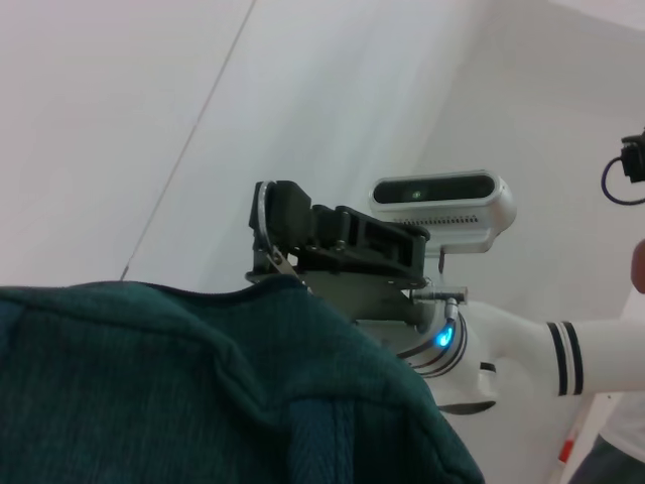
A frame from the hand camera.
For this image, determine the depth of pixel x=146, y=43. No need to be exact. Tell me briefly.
61 cm, roughly.

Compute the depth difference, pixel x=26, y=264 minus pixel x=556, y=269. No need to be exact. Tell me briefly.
Approximately -119 cm.

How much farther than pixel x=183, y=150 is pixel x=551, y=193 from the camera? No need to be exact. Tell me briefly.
About 104 cm further away.

